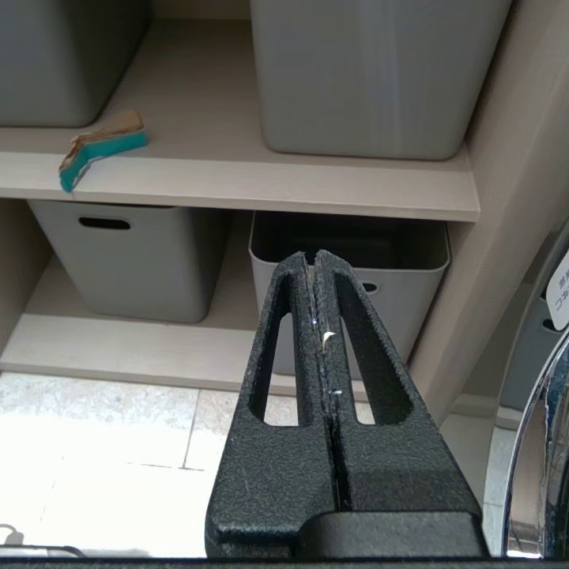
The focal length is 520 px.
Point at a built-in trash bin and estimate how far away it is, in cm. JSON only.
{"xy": [138, 251], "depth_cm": 79.8}
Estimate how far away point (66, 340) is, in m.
0.937
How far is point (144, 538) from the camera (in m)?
0.756
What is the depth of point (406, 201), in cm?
56.5
